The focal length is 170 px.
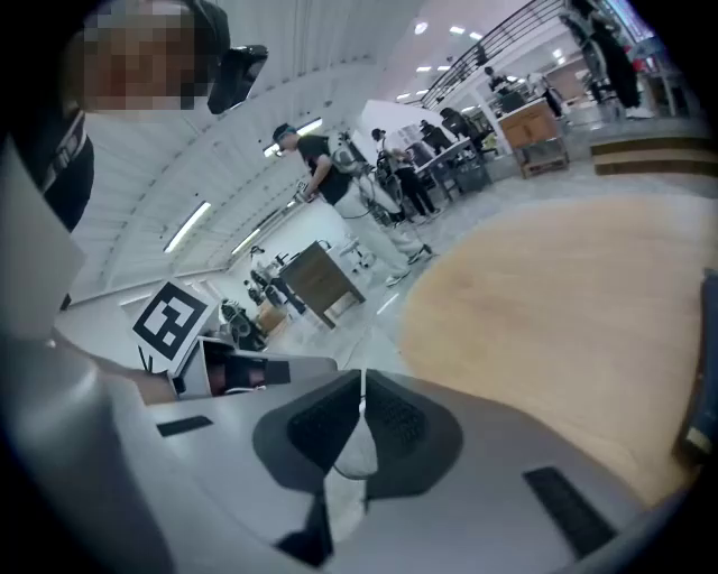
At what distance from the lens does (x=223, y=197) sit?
2622mm

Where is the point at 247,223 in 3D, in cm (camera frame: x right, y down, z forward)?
(-345.2, -190.3, 430.2)

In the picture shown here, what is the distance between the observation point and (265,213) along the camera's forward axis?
4.494m

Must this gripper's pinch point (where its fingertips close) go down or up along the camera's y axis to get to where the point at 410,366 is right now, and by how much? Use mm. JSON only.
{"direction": "down", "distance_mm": 65}

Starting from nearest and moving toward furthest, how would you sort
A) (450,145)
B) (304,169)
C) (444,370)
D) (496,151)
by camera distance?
(444,370), (496,151), (450,145), (304,169)

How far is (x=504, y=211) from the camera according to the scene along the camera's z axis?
1.202 meters

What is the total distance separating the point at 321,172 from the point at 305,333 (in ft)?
5.807

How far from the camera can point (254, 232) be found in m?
4.632

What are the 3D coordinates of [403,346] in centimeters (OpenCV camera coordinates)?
(6.8, 10.2, 27.7)

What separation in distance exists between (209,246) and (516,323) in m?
5.571

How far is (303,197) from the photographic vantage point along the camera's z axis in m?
1.204

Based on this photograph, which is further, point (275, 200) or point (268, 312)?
point (275, 200)

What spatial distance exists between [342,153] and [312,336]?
70.17 inches

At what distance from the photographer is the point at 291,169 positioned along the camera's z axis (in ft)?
11.777

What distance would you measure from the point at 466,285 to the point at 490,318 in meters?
0.097

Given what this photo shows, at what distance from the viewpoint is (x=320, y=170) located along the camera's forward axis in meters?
1.075

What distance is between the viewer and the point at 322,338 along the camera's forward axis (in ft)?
5.323

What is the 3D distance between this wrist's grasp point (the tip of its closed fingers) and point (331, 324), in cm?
156.8

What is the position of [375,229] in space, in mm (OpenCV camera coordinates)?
(98, -475, 1337)

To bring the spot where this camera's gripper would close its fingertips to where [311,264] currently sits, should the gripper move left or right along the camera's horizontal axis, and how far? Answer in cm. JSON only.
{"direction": "left", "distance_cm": 45.2}

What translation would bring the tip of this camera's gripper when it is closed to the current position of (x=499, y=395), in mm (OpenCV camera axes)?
(144, 56, 19)

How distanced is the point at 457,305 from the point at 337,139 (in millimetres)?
1434

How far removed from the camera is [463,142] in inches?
68.64

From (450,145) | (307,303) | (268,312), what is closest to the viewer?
(307,303)

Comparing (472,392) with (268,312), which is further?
(268,312)

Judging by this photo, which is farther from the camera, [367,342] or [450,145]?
[450,145]

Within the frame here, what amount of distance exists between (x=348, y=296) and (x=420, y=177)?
112.40 inches
